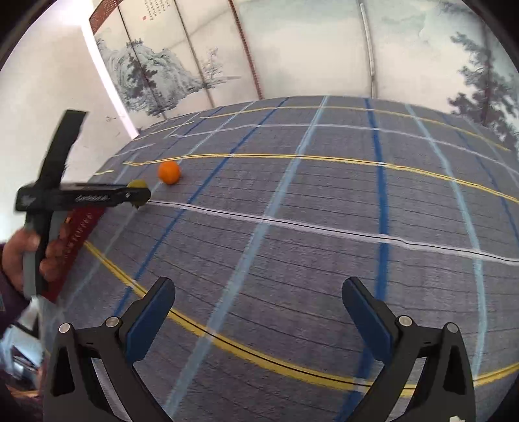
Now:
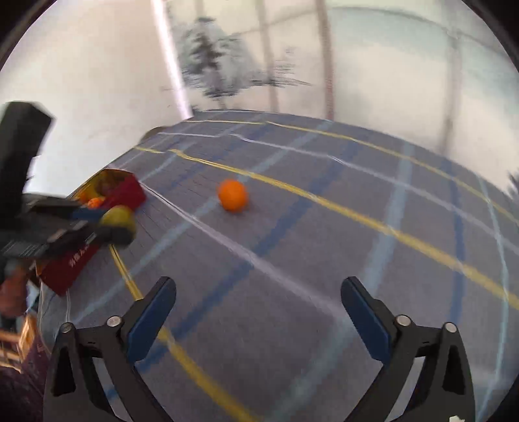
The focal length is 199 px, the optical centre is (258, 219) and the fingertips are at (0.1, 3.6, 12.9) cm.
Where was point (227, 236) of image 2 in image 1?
[168, 201]
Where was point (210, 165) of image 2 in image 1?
[154, 163]
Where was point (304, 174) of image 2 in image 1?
[226, 143]
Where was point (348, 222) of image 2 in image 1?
[261, 162]
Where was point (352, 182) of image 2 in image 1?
[267, 136]
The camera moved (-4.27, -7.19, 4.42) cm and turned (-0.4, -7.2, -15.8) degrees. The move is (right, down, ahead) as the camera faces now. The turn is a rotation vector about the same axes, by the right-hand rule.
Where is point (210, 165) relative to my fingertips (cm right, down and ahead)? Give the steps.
Match in image 1: (154, 163)
Lens distortion: too large to triangulate
Depth ≈ 33.8 cm
Right of the camera ≈ -8.6 cm
Down from the camera ≈ -9.6 cm
Offset = (right, down, depth) − fingertips = (-8.6, -9.6, 33.8) − (0.1, 3.6, 12.9) = (-8.7, -13.2, 20.9) cm
Between the fingers? no
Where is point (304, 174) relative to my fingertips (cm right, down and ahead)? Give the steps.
Match in image 1: (226, 143)
Lens distortion: too large to triangulate
Depth ≈ 27.8 cm
Right of the camera ≈ 6.6 cm
Down from the camera ≈ -6.6 cm
Offset = (right, down, depth) − fingertips = (6.6, -6.6, 27.8) − (0.1, 3.6, 12.9) = (6.5, -10.2, 14.9) cm
Between the fingers? no
